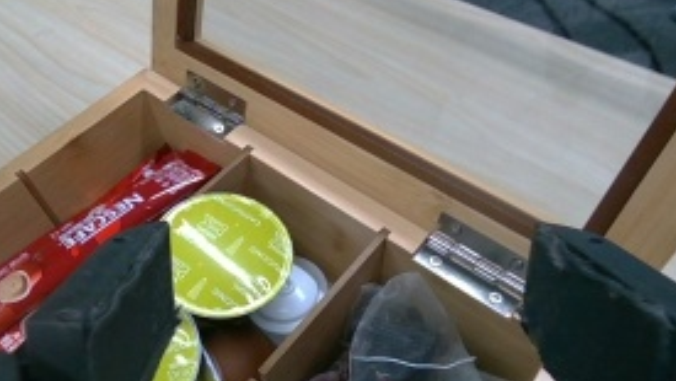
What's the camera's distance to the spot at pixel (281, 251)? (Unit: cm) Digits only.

20.1

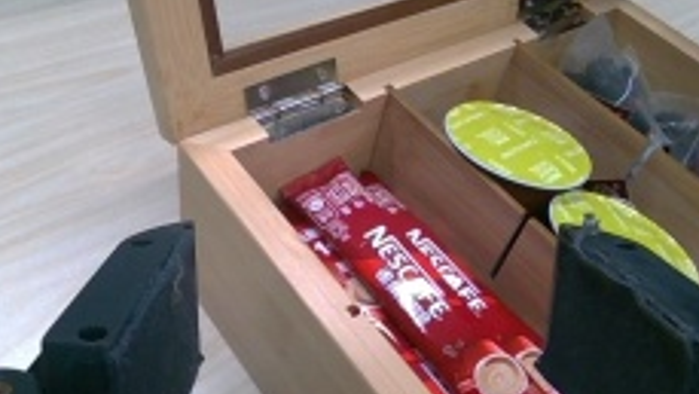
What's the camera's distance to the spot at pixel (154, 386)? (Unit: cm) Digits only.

7.9

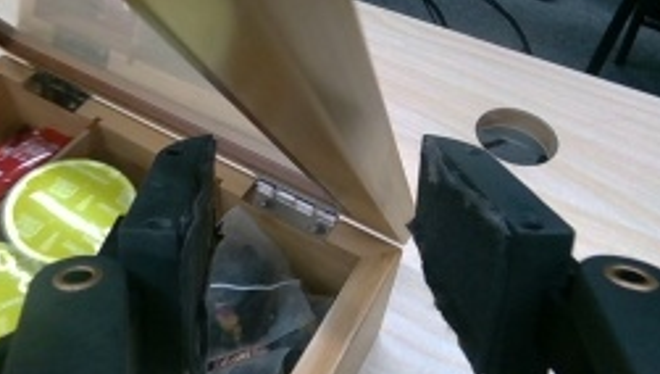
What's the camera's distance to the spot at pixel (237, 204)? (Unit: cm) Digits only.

23.7

